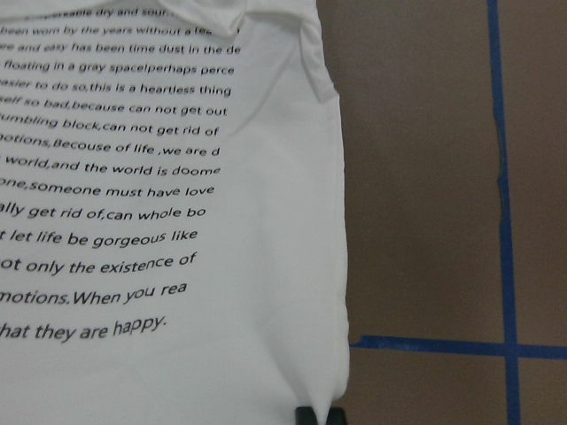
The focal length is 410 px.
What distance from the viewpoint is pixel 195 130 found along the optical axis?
0.322 meters

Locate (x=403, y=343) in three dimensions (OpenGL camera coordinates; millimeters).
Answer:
(94, -105, -324)

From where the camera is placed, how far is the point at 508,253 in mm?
337

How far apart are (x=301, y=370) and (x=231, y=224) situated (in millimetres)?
113

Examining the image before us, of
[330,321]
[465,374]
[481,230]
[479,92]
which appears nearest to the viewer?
[330,321]

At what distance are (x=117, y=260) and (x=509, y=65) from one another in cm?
37.8

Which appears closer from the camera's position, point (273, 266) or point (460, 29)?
point (273, 266)

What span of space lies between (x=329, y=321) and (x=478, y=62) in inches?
11.71

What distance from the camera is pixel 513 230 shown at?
1.118 feet

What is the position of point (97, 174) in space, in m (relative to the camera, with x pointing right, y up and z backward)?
(-0.142, 0.027, -0.309)

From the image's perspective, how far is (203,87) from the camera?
33.4cm

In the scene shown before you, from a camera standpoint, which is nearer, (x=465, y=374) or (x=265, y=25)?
(x=465, y=374)

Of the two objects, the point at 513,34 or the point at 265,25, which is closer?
the point at 265,25

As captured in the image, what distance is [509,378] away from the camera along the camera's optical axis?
1.033 ft

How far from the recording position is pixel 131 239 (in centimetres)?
29.2

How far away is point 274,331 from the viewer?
0.226 m

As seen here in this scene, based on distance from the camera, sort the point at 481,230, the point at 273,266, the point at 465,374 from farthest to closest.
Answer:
1. the point at 481,230
2. the point at 465,374
3. the point at 273,266

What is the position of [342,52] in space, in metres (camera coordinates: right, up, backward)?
(0.054, 0.149, -0.386)

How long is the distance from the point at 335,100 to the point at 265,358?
0.196 meters

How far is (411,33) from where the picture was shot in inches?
15.31

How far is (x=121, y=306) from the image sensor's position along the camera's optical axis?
0.271m

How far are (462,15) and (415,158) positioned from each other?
15.6 cm

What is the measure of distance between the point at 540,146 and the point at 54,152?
40.4cm
